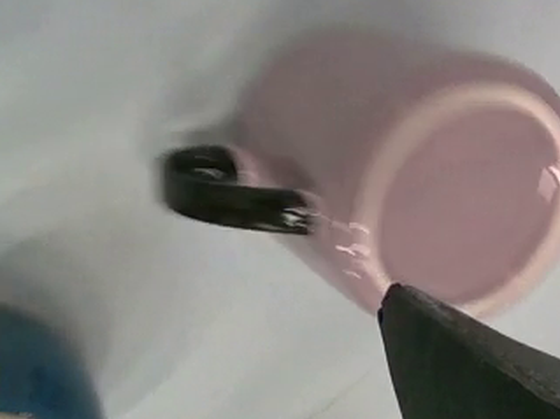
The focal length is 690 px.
point [555, 340] behind point [201, 290] (depth) (cm) ... 8.1
point [201, 397] distance from viewpoint (cm) ... 29.2
point [208, 163]-point [18, 411] closer to camera ... point [18, 411]
distance camera to point [197, 144] (cm) ... 25.6
